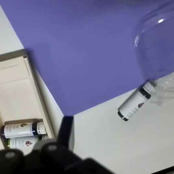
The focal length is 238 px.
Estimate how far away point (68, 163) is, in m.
0.103
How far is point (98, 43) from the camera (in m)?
0.391
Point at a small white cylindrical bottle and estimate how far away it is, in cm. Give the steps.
Location: (133, 105)
Endpoints: (120, 117), (152, 85)
Apparent size = sqrt((152 - 120)^2 + (117 - 85)^2) = 45 px
Real size: about 7.9 cm
Distance from the camera = focal length * real size / apparent size = 238 * 7.9 / 45 = 41.8 cm
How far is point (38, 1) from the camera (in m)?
0.365
